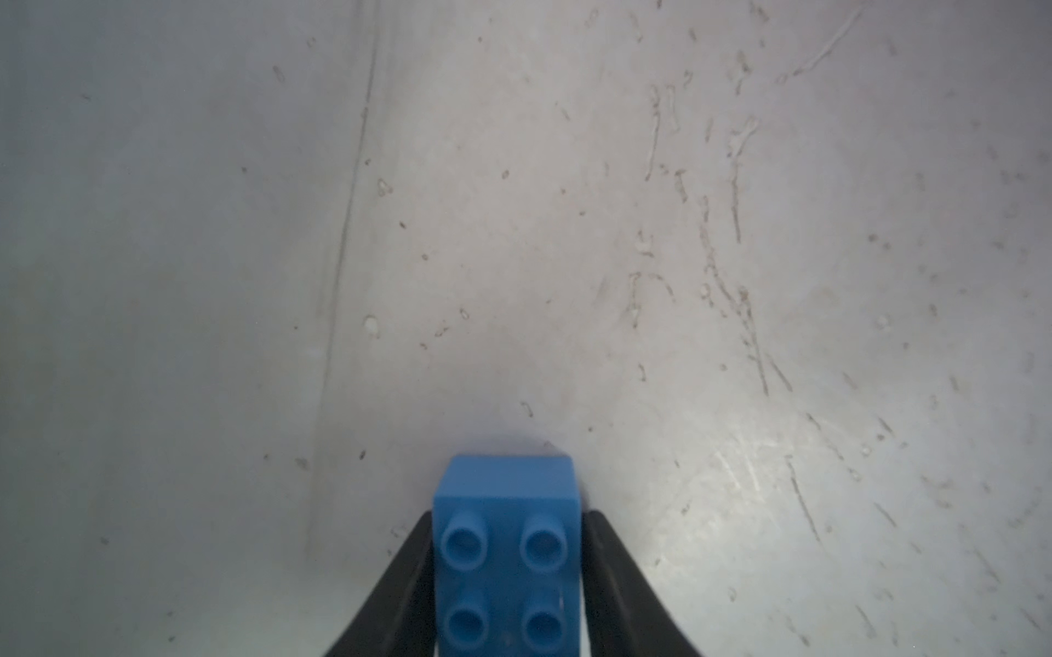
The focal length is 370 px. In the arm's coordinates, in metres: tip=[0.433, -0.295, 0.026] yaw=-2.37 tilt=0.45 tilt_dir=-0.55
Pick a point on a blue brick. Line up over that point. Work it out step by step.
Blue brick: at (506, 509)
Spot straight below the gripper: (518, 532)
Offset right in the picture ≈ -0.001 m
Offset up in the picture ≈ 0.015 m
Picture right, in the arm's axes = (cos(yaw), sin(yaw)) = (cos(-2.37), sin(-2.37)) = (-0.717, -0.697)
Picture up, in the arm's axes = (-sin(yaw), cos(yaw)) = (0.697, -0.717)
Move = offset right · picture right + offset up · picture up = -0.001 · (-0.717, -0.697) + 0.015 · (0.697, -0.717) = (0.011, -0.010) m
Target = tip + move = (0.433, -0.295) + (0.011, -0.010) = (0.444, -0.305) m
Distance to move = √(0.011² + (-0.010)²) = 0.015 m
Lined up to begin with (within 0.02 m)? 0.015 < 0.02, so yes
